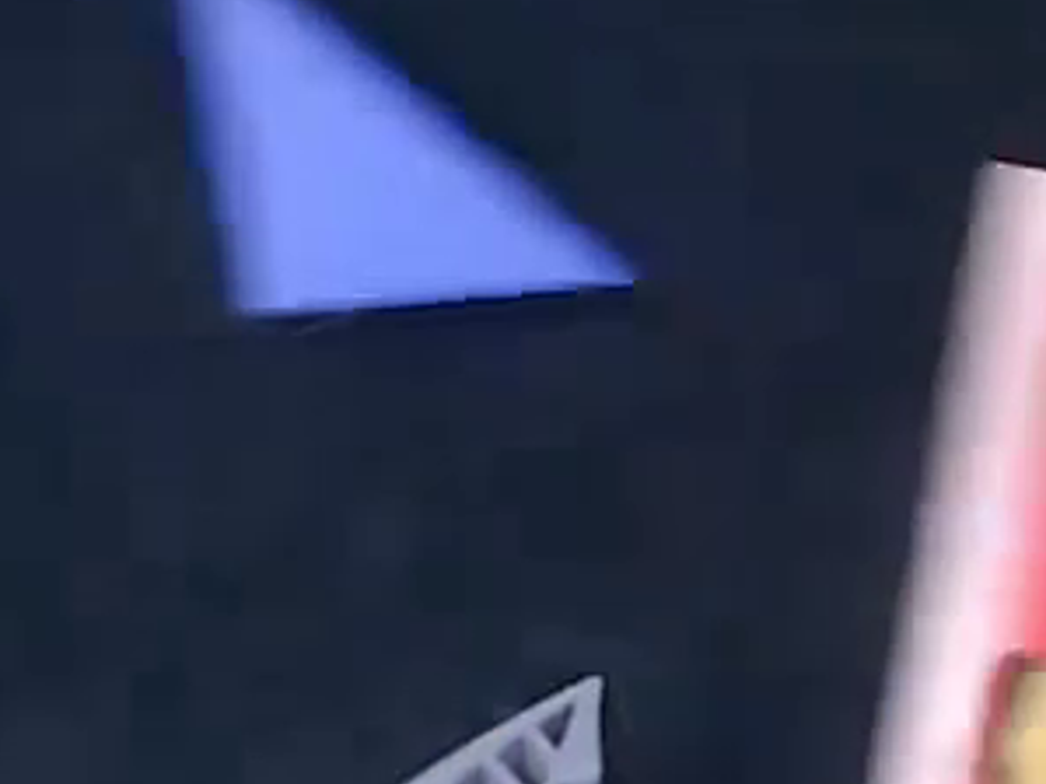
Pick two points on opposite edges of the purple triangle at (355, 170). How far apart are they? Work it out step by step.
Actual size ≈ 3.8 cm
Edges: (239, 314), (422, 88)
Apparent size = sqrt((422 - 239)^2 + (314 - 88)^2) = 291 px
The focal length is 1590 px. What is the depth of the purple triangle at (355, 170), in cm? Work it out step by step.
Depth = focal length * actual size / apparent size = 1590 * 3.8 / 291 = 20.8 cm
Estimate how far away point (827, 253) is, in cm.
21.5
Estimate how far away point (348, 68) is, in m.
0.207
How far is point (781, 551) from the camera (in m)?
0.218
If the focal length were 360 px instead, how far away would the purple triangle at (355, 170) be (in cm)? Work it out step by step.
Depth = focal length * actual size / apparent size = 360 * 3.8 / 291 = 4.7 cm
